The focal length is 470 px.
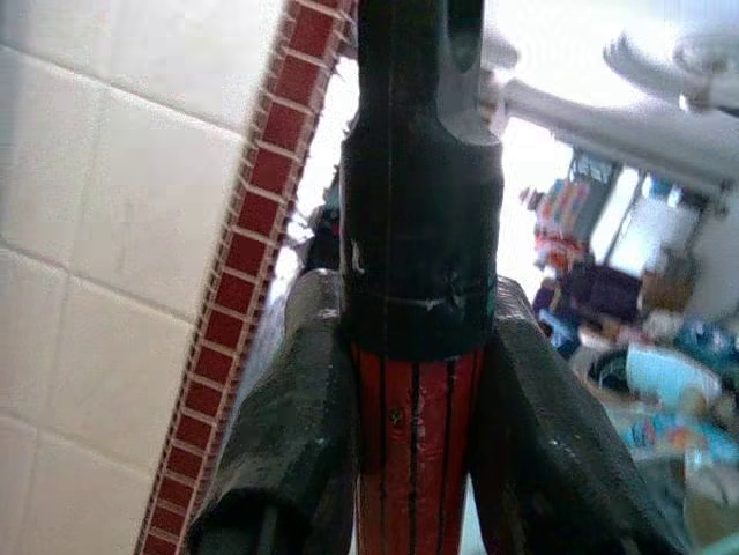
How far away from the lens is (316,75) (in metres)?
0.473

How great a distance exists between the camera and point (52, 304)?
1.920 feet

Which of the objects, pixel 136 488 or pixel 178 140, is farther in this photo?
pixel 136 488

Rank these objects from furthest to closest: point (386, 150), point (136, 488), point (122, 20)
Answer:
point (136, 488)
point (122, 20)
point (386, 150)

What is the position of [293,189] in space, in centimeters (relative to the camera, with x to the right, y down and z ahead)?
(-8.2, -9.2, 50.3)

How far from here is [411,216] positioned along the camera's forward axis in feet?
0.195

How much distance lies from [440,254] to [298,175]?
45.9 centimetres

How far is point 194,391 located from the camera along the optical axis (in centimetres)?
56.8

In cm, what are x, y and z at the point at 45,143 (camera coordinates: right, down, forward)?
(-36.9, -15.0, 53.5)

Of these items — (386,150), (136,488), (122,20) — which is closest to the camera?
(386,150)

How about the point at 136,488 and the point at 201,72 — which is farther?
the point at 136,488

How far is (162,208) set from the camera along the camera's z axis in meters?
0.535

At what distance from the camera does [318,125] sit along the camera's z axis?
48.5 centimetres

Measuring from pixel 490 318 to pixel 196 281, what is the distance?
0.533 m

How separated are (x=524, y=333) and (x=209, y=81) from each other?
510mm

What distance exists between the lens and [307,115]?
0.483 meters

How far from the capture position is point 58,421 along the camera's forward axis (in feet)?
2.049

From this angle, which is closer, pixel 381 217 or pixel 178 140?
pixel 381 217

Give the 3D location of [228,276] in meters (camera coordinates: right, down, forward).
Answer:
(-0.160, 0.001, 0.531)

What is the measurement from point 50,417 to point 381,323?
2.390 feet

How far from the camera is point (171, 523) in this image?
62.4 cm

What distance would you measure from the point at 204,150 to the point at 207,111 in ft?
0.134
